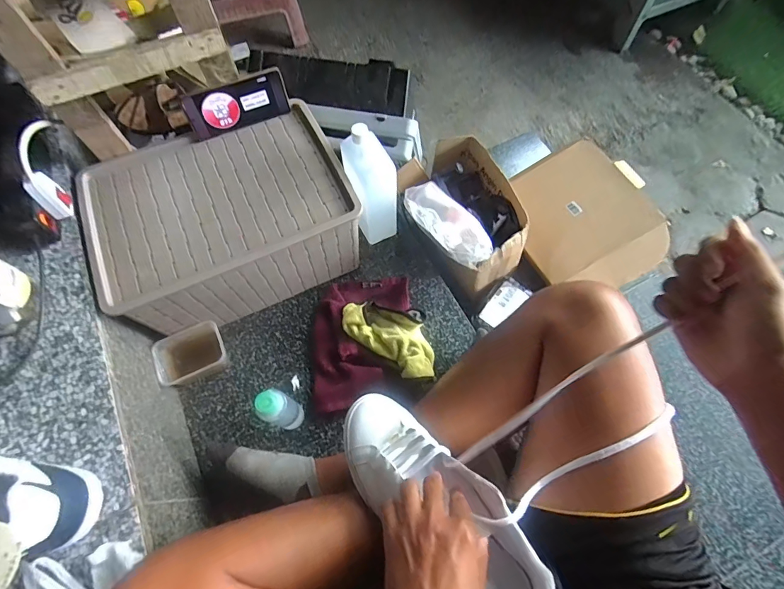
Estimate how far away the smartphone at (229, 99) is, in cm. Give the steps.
Edge pixels: (187, 119), (285, 87)
Actual span parallel to the image plane ≈ 17.2 cm
Apparent span = sqrt((285 - 187)^2 + (119 - 87)^2) = 103 px
Focal length ≈ 400 px
Depth = focal length * actual span / apparent span = 400 * 17.2 / 103 = 66.8 cm
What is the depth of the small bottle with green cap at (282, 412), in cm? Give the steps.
Edge pixels: (255, 397), (303, 421)
Actual span parallel to the image plane ≈ 7.9 cm
Apparent span = sqrt((303 - 255)^2 + (421 - 397)^2) = 54 px
Depth = focal length * actual span / apparent span = 400 * 7.9 / 54 = 58.5 cm
